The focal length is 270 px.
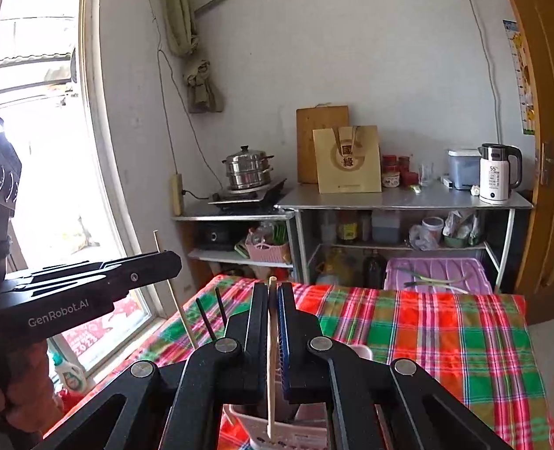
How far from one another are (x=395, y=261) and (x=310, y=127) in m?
0.882

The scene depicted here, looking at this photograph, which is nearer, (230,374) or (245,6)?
(230,374)

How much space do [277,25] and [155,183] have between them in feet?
3.928

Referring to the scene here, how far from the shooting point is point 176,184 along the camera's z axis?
1448mm

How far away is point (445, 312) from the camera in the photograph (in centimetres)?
44.7

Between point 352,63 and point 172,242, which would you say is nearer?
point 352,63

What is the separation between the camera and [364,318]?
494 millimetres

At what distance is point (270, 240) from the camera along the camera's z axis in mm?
1351

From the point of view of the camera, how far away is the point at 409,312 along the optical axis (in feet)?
1.556

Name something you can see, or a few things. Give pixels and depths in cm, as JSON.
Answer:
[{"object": "pale perforated utensil holder", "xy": [293, 442], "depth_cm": 23.7}]

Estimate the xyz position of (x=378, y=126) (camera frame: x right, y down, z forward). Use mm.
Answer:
(566, -540, 1350)

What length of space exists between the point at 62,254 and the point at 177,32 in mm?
3232

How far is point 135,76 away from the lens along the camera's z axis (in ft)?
3.749

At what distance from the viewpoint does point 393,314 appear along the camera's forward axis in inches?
19.01

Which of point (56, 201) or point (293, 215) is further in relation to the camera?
point (56, 201)

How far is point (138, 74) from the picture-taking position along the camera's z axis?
45.59 inches

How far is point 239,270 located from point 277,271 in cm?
24.9

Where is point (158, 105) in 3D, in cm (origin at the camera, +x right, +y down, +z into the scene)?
(-66.6, -68.0, 131.3)
